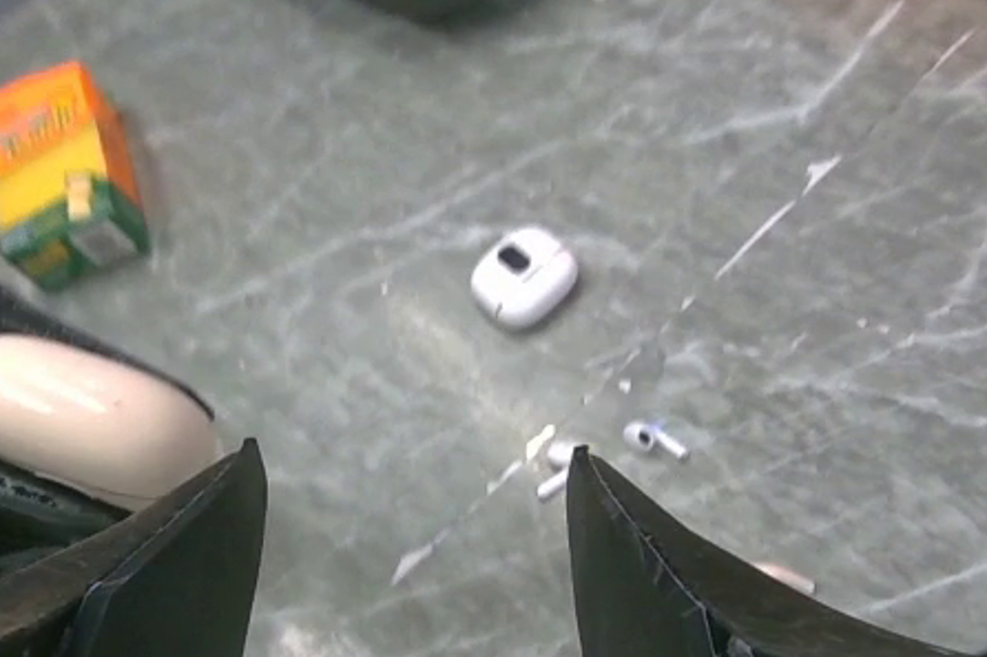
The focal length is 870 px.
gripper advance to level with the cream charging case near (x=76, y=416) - 1.3 centimeters
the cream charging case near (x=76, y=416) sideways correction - 6.2 centimeters left
